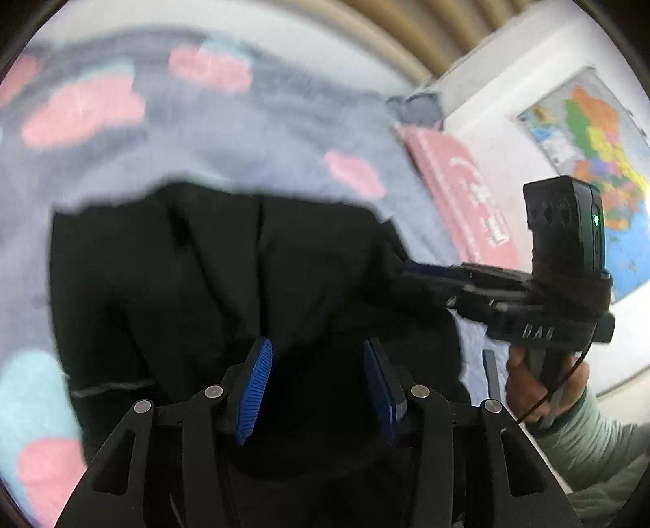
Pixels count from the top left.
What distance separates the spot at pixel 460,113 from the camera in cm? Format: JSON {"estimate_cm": 77.2}
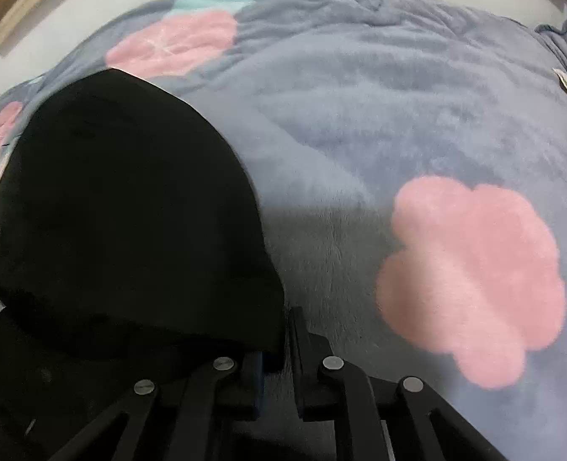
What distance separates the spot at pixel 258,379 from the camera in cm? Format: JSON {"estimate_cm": 7.5}
